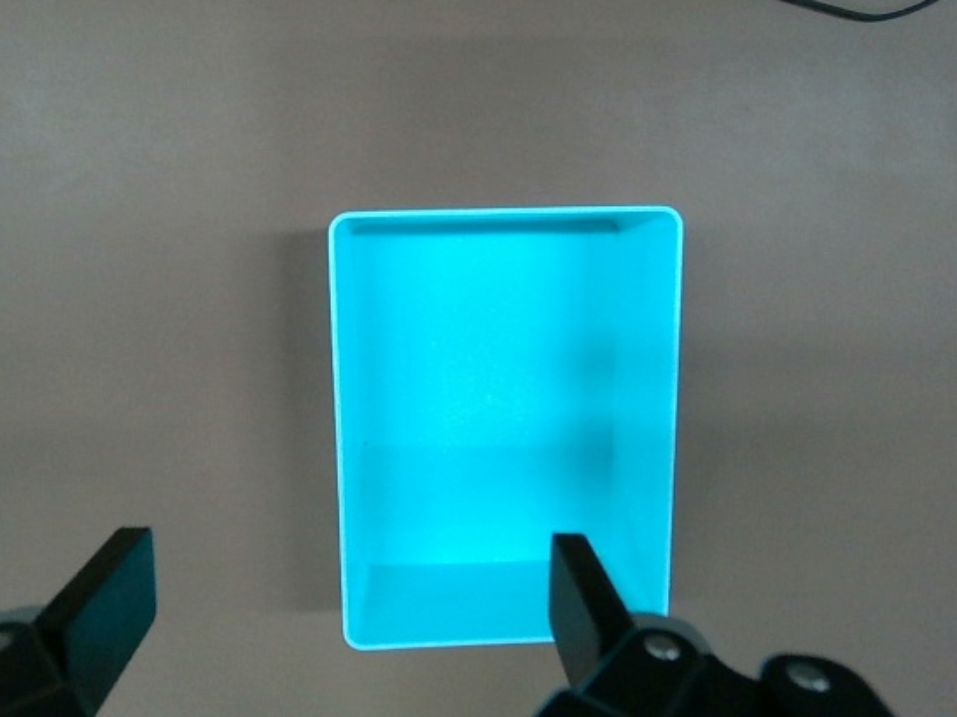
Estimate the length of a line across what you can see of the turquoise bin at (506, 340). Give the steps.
Real size: about 32.5 cm
Edges: (504, 210), (515, 642)
Apparent size = sqrt((515 - 504)^2 + (642 - 210)^2) = 432 px
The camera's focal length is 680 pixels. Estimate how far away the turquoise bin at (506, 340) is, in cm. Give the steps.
Distance = focal length * real size / apparent size = 680 * 32.5 / 432 = 51.2 cm
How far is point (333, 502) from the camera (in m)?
0.579
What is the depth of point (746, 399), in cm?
57.3
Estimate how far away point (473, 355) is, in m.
0.559
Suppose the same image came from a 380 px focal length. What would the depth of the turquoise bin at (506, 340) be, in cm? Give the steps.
Distance = focal length * real size / apparent size = 380 * 32.5 / 432 = 28.6 cm
